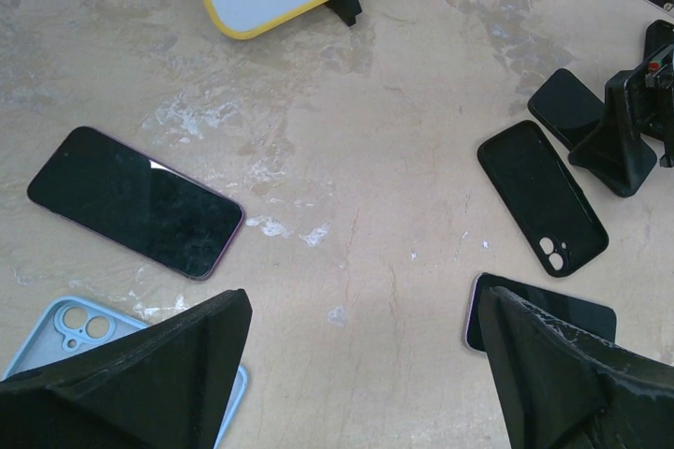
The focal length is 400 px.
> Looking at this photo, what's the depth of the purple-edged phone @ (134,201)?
31.2cm
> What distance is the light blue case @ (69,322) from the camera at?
28.9cm
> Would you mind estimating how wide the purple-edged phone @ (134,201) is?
6.9cm
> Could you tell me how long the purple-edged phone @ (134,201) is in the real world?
14.9cm
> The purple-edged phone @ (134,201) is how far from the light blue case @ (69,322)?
9.8cm
